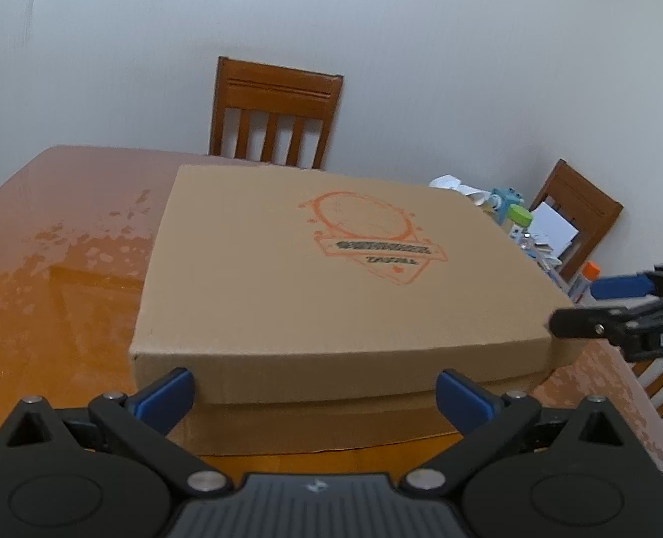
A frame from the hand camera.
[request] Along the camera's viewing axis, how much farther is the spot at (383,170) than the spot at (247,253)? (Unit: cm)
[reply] The camera's distance to the spot at (383,170) is greater than its distance to the spot at (247,253) by 109.2 cm.
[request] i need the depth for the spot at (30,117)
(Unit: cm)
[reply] From the lens, the spot at (30,117) is about 92.4 cm away.
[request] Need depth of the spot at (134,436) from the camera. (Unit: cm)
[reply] From where the picture was taken, the spot at (134,436) is about 7.1 cm away.
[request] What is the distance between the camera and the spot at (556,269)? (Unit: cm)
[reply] From where the picture was taken, the spot at (556,269) is about 110.4 cm away.
